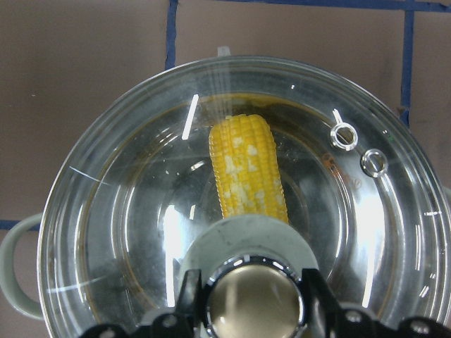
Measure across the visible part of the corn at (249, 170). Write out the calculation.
Actual size: about 4.7 cm
Opposite edges: (215, 177), (278, 166)
Apparent size = sqrt((278 - 215)^2 + (177 - 166)^2) = 64 px
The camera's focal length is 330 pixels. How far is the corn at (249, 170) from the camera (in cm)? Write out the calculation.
Depth = focal length * actual size / apparent size = 330 * 4.7 / 64 = 24.2 cm
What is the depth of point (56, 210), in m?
0.193
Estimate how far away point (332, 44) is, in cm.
33.0
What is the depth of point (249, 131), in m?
0.234
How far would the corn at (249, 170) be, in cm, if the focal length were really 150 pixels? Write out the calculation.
Depth = focal length * actual size / apparent size = 150 * 4.7 / 64 = 11.0 cm
